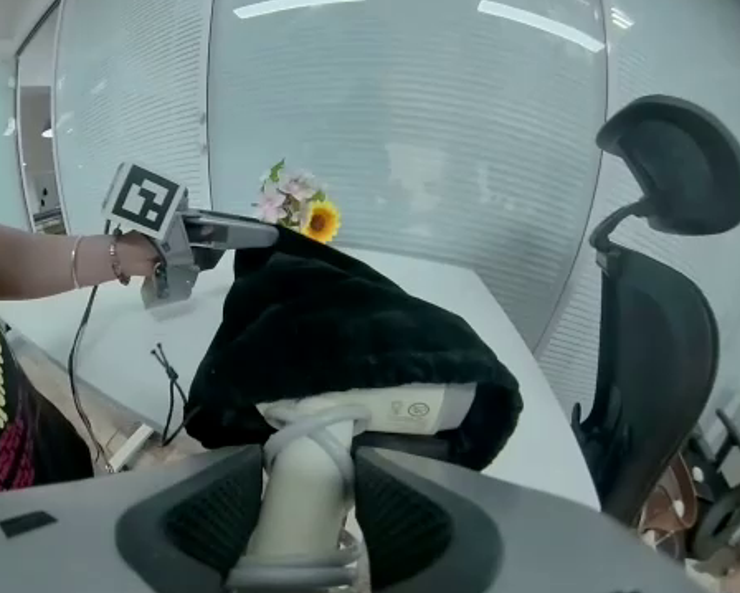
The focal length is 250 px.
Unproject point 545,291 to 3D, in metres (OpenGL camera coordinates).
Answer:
(0.508, 0.024, -0.677)

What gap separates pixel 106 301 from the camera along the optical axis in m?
0.27

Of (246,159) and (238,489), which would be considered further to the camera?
(246,159)

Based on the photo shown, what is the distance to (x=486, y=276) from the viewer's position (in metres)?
0.70

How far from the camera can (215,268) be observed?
44.4 centimetres

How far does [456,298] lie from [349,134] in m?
0.48

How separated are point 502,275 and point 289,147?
0.68 m

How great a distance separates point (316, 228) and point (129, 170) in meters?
0.35

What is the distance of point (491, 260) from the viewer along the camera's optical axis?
67.9cm

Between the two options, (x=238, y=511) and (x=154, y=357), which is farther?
(x=154, y=357)

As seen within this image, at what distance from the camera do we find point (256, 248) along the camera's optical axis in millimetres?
300

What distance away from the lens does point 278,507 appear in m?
0.08

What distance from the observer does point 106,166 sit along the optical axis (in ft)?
2.02

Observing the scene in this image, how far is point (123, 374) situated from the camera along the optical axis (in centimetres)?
16.6

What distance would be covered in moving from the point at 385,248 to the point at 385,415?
61.9 centimetres

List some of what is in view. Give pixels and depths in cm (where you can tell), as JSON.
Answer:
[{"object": "black bag", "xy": [327, 322]}, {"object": "dryer", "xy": [398, 405], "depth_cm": 11.7}]

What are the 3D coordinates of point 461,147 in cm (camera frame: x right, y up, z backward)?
(23.6, 36.7, -58.4)

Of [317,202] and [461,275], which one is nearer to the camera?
[317,202]
